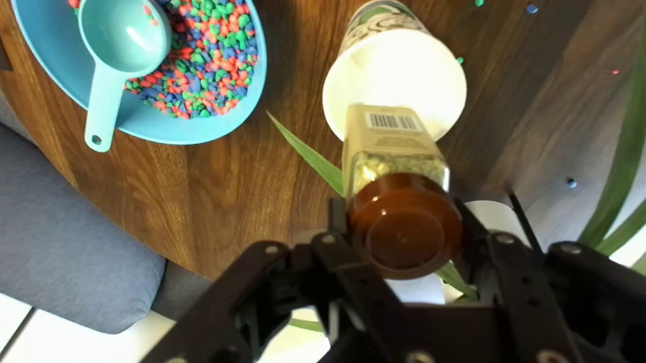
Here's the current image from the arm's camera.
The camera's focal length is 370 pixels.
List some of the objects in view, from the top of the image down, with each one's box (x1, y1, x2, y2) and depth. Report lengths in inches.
- blue bowl: [12, 0, 267, 145]; 11.0 in
- teal measuring scoop: [79, 0, 171, 152]; 11.2 in
- paper cup: [322, 0, 466, 141]; 8.2 in
- colorful pebble: [124, 0, 258, 119]; 11.8 in
- gray chair: [0, 94, 210, 334]; 48.6 in
- paper cup: [465, 200, 530, 247]; 17.1 in

